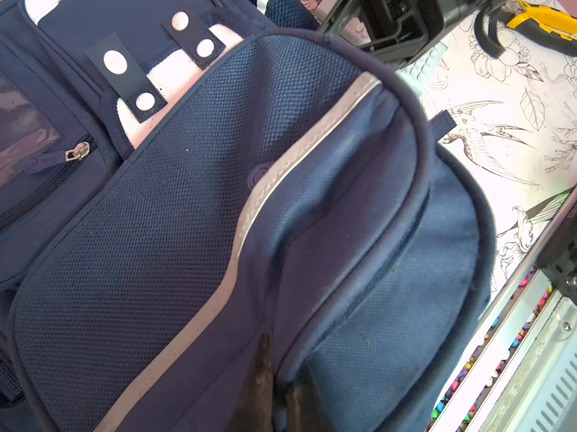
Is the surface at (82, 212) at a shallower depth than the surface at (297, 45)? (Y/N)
N.
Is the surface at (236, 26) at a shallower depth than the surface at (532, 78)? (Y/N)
Y.
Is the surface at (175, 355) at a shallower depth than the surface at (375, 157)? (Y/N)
N.
